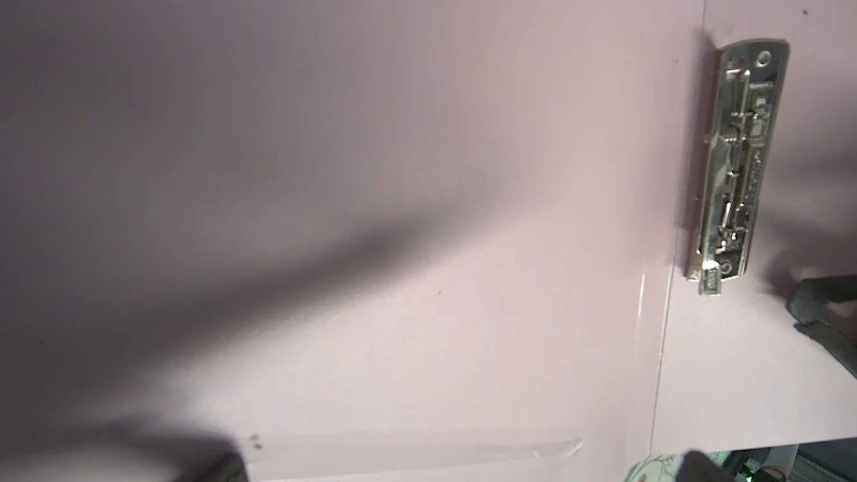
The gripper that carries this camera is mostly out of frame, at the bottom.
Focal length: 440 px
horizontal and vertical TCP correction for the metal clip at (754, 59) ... right 10.9 cm, up 6.8 cm
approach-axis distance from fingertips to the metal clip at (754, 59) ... 10.3 cm
